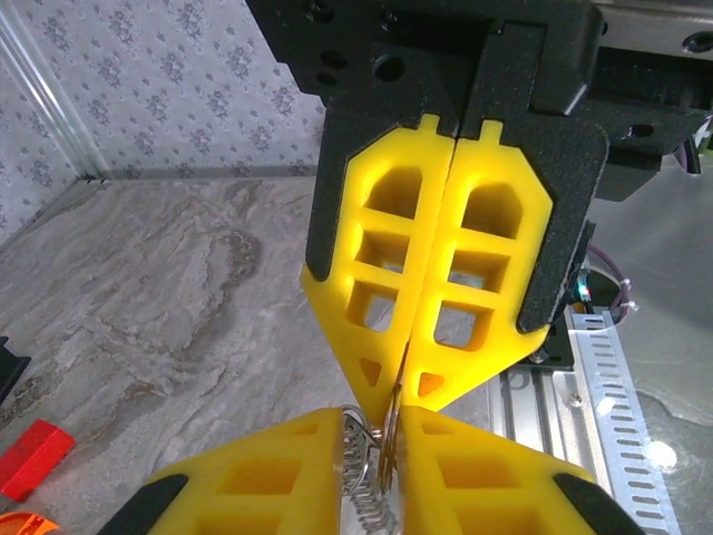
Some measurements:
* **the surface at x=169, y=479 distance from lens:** 6 cm
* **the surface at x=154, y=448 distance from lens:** 41 cm
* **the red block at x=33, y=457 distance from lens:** 38 cm
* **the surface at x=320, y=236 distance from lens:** 9 cm
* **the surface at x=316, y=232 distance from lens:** 9 cm
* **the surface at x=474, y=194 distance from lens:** 9 cm
